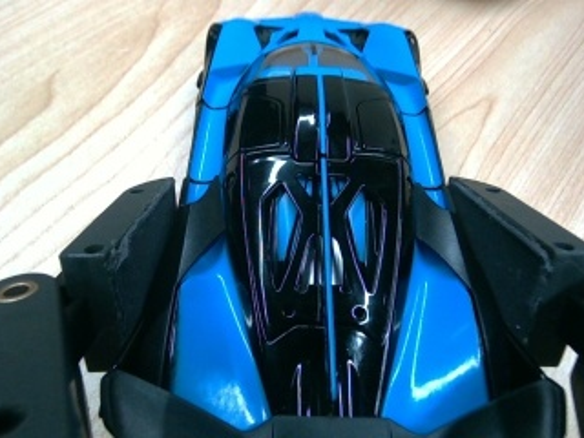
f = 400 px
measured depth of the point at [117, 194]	13.2 centimetres
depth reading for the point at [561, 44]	17.0 centimetres
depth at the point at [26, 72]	15.7 centimetres
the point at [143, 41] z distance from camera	16.5 centimetres
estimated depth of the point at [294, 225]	8.2 centimetres
